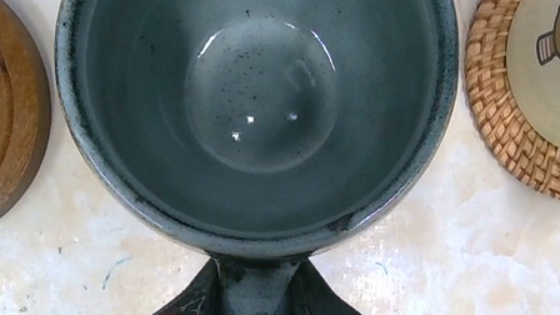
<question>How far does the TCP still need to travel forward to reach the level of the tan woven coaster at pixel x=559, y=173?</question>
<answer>approx. 51 millimeters</answer>
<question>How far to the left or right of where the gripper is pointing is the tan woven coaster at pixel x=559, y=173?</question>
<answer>117 millimeters right</answer>
